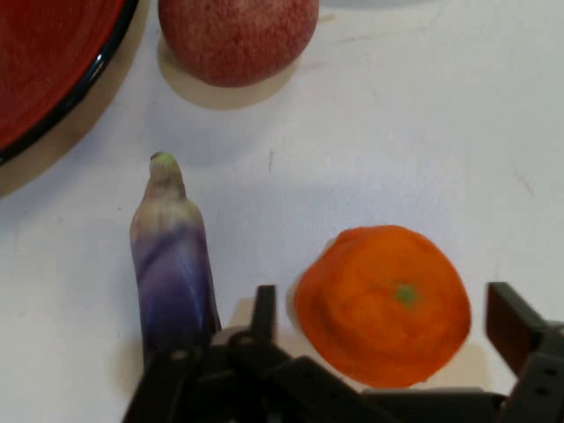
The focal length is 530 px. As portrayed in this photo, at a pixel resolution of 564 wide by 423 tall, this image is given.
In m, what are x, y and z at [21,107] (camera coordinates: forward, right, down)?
(0.237, -0.115, -0.045)

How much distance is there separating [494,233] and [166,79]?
169mm

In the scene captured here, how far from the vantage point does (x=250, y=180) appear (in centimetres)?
24.9

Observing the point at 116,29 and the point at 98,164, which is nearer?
the point at 116,29

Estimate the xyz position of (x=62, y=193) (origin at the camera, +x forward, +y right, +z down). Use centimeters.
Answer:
(24.8, -10.2, -0.8)

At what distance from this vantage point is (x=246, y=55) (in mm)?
215

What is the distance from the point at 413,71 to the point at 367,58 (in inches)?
0.91

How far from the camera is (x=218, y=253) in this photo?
0.800 ft

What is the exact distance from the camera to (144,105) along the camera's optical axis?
25.5 centimetres

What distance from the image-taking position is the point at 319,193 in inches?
9.78

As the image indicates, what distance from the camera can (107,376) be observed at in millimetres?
236

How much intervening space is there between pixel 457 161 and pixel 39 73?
0.196 meters

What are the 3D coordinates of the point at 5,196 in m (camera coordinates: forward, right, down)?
(0.248, -0.128, -0.006)

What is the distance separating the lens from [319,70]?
0.845 feet

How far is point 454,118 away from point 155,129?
0.464 feet

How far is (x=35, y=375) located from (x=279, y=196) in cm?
13.4

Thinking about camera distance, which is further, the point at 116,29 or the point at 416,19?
the point at 416,19

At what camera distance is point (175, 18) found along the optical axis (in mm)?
213

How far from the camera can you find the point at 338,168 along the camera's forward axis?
0.821ft

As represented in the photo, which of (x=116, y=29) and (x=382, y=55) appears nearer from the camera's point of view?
(x=116, y=29)

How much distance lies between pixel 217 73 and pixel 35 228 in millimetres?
110
